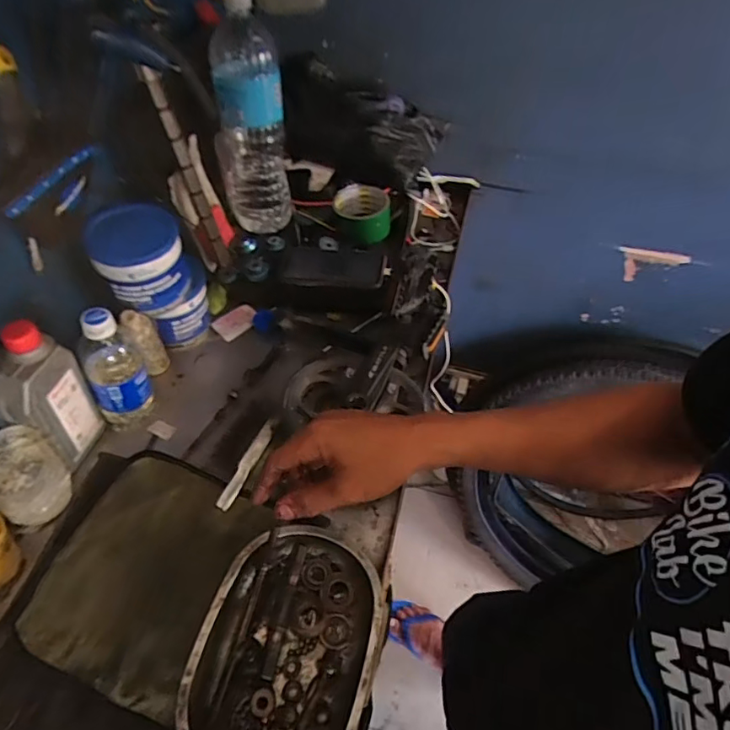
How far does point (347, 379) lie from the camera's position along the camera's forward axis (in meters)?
0.661

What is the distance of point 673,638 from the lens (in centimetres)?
22.9

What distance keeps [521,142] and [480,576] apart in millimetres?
1055

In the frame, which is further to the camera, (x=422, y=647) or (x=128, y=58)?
(x=422, y=647)

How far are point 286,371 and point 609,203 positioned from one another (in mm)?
640

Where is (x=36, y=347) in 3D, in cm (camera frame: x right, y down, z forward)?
(-32.5, -1.7, 52.1)

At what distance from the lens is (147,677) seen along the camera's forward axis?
0.475 metres

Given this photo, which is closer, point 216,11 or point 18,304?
point 18,304

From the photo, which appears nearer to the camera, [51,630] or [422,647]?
[51,630]

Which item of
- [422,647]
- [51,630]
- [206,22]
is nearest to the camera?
[51,630]

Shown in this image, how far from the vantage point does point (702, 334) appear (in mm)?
1151

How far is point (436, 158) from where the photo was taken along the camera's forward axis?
0.976 m

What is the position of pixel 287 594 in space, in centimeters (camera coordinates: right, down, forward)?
(-7.6, 22.5, 51.4)

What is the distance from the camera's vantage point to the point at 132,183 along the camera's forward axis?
0.630 meters

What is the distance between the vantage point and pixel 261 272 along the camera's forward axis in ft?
2.511

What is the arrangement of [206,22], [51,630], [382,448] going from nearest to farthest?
[382,448]
[51,630]
[206,22]

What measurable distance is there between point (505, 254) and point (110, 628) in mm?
961

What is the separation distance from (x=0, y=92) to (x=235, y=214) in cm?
39.1

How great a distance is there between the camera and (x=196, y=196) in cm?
68.1

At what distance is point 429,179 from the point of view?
1010 millimetres

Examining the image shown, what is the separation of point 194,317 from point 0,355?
250mm

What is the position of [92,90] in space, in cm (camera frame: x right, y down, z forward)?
(-26.9, -27.1, 51.9)

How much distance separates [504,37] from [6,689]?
847 millimetres
